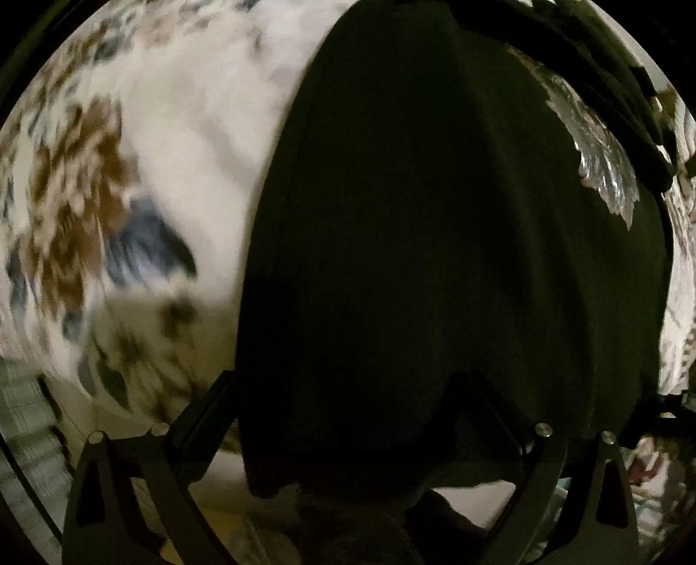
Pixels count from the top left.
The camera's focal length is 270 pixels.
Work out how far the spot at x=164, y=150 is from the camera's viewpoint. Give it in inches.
Its depth is about 3.1 in.

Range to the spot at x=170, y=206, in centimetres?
I'd say 8.1 cm.

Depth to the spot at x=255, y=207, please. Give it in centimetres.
The camera is 8.9 cm from the spot at x=255, y=207.

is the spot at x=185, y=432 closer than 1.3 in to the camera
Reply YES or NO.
NO.

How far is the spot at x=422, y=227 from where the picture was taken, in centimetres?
10.2 cm.

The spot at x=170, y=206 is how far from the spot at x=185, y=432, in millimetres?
80 mm

